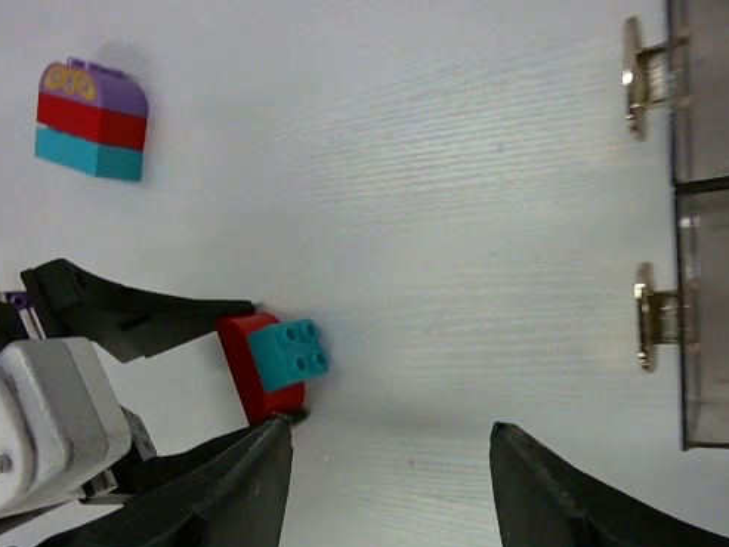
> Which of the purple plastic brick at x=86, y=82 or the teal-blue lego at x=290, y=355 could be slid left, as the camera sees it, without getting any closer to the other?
the purple plastic brick
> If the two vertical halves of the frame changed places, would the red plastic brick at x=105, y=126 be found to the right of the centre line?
yes
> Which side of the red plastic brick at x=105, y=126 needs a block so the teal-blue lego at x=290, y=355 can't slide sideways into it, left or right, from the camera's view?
right
